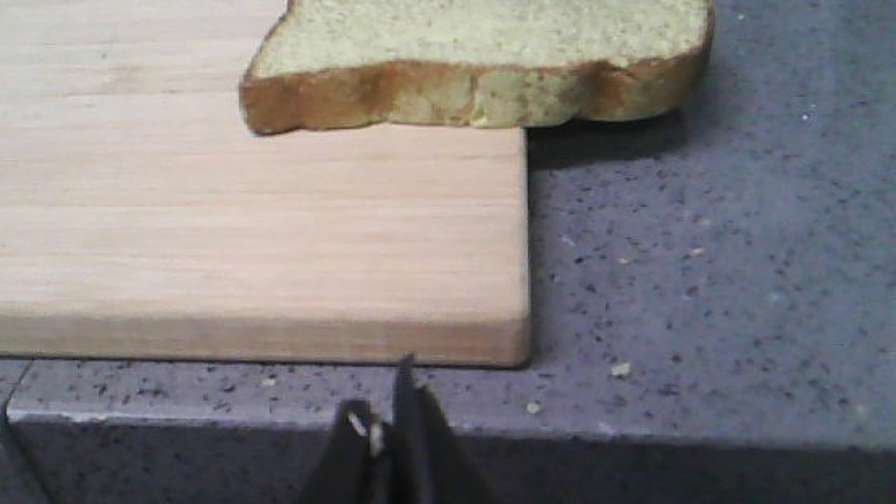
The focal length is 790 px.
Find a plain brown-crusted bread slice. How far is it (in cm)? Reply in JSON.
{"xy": [485, 33], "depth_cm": 24.7}
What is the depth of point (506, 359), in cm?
17.7
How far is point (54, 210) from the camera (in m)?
0.22
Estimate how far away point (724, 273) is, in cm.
19.7
